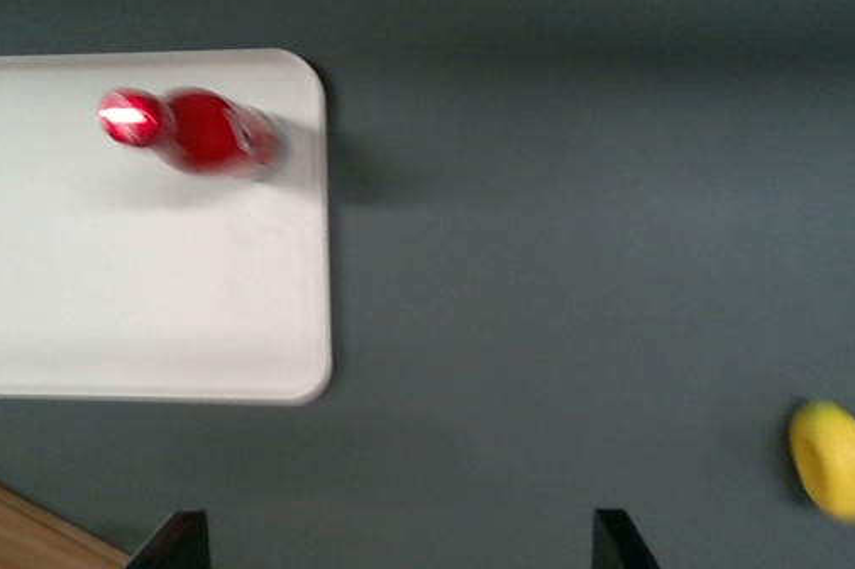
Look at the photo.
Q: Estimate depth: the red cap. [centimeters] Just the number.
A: 34.5
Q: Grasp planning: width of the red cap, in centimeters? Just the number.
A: 3.6
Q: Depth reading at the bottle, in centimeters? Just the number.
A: 37.8
